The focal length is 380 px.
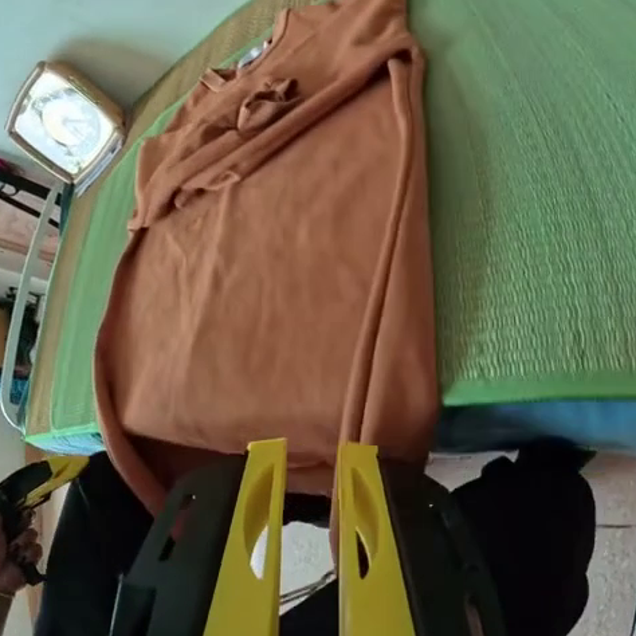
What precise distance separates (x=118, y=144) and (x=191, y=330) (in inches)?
36.47

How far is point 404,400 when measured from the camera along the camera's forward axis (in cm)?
23.4

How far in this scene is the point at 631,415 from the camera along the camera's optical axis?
182mm

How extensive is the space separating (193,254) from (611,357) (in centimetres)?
47.6

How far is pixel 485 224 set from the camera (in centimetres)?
26.2

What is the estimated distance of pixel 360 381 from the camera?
0.825 feet

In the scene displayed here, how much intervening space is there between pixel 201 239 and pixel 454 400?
0.401 m

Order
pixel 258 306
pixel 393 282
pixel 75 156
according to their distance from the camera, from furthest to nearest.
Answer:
pixel 75 156
pixel 258 306
pixel 393 282

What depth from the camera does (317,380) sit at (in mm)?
298

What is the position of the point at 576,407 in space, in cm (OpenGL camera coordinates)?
(15.5, -4.1, -19.2)

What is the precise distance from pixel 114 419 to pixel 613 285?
0.573m

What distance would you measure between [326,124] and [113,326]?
1.479 feet

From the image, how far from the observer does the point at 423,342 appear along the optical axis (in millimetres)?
245

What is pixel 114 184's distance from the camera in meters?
0.935

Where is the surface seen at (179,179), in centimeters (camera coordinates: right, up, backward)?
(-18.4, 20.0, -50.4)

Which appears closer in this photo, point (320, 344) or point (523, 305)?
point (523, 305)

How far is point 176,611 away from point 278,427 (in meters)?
0.260

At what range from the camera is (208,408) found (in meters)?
0.365

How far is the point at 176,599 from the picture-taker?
0.181ft

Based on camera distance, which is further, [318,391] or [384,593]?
[318,391]

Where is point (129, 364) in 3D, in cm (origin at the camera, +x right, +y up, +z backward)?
(-28.1, -5.4, -52.6)

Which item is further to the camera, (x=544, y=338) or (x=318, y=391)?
(x=318, y=391)

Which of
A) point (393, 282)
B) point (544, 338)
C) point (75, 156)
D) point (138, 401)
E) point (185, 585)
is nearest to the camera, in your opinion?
point (185, 585)
